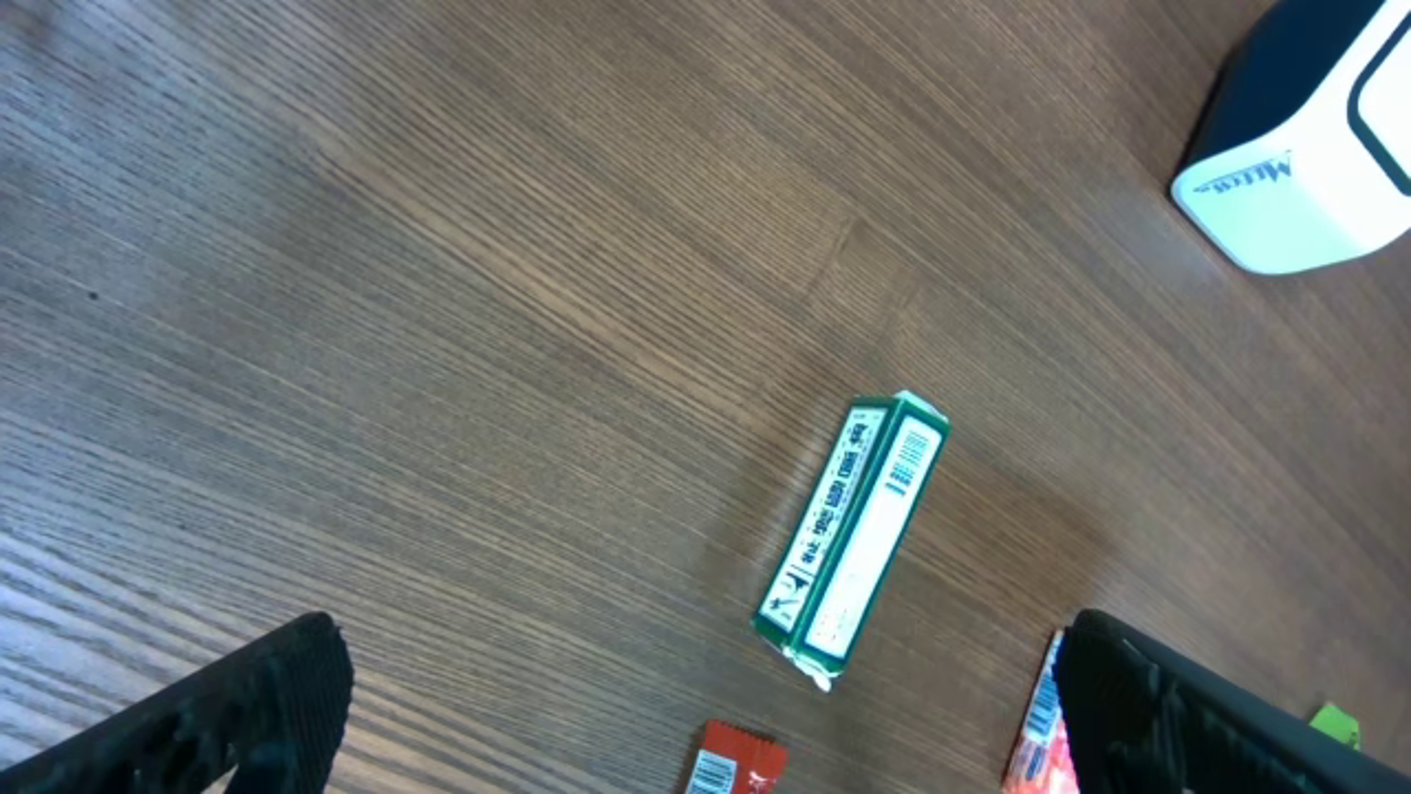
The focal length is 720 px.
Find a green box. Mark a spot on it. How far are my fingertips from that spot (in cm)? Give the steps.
Where the fingertips would meet: pixel (700, 652), depth ~ 9.5 cm
Green box: pixel (821, 596), depth ~ 23.6 cm
Forward = object depth - fingertip depth = 23.6 - 9.5 = 14.1 cm
Right of the fingertips ~ 3.9 cm
Down from the fingertips ~ 3.1 cm
Total distance = sqrt(forward**2 + right**2 + down**2) = sqrt(14.1**2 + 3.9**2 + 3.1**2) = 15.0 cm
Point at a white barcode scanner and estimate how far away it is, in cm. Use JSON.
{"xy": [1290, 186], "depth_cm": 30.7}
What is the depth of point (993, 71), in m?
0.301
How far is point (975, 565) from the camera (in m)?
0.303
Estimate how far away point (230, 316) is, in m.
0.199
